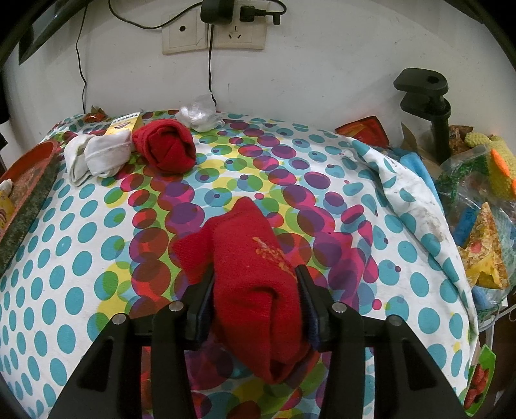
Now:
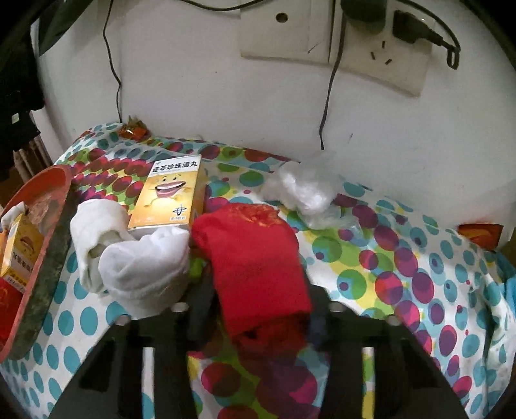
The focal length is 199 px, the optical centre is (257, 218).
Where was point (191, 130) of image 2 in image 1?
[135, 107]
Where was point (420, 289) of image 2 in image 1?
[280, 152]
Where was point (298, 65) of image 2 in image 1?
[193, 53]
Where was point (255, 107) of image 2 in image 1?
[172, 82]
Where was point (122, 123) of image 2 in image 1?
[85, 113]
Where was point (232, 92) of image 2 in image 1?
[159, 77]
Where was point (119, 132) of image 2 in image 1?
[85, 119]
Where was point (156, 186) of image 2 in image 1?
[115, 126]
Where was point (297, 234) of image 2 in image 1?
[191, 136]
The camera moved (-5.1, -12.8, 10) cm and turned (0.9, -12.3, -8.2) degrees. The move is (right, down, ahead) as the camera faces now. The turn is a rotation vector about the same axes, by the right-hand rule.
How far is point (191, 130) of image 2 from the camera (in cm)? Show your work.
Match in image 1: (135, 107)
Lens distortion: too large to triangulate
Depth ≈ 25.1 cm
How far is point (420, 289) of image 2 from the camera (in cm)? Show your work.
Match in image 1: (280, 152)
Lens distortion: too large to triangulate
Depth ≈ 11.8 cm
